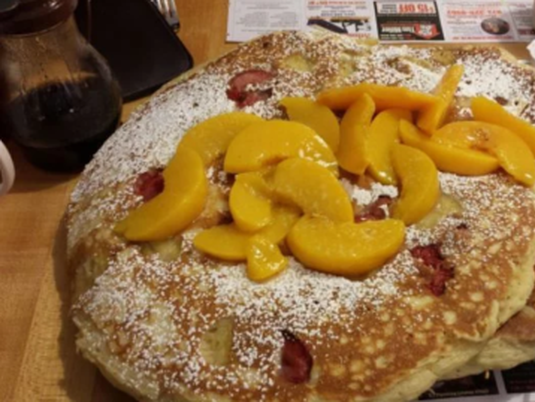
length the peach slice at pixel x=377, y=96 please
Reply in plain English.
0.080 m.
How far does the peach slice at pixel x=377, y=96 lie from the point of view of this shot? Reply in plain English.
I'd say 0.648 m.
